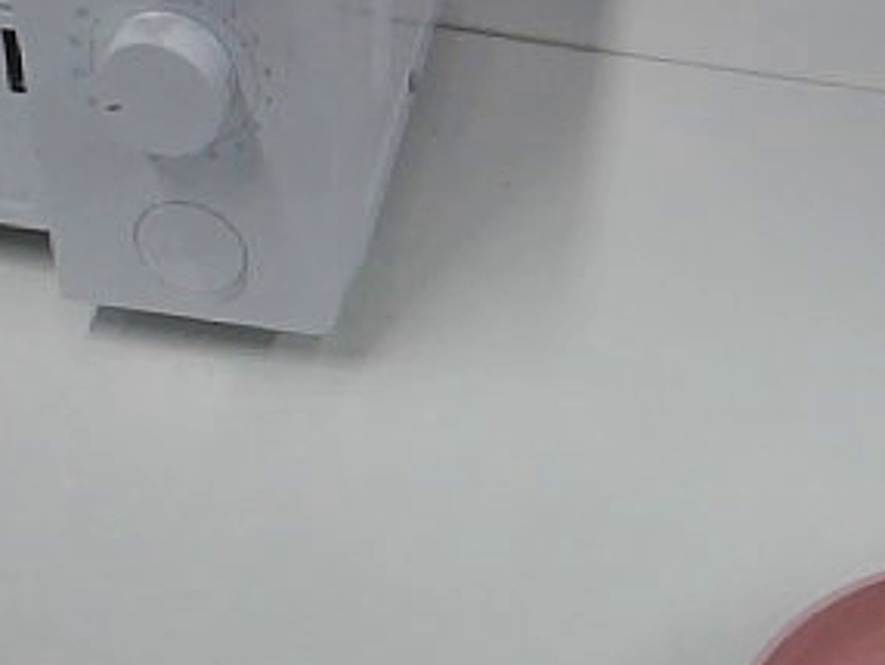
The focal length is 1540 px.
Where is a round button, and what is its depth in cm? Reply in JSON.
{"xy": [193, 248], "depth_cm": 49.6}
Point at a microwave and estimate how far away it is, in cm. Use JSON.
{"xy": [150, 69], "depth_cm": 43.1}
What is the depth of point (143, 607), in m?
0.45
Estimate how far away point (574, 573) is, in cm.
46.8
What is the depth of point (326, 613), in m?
0.45
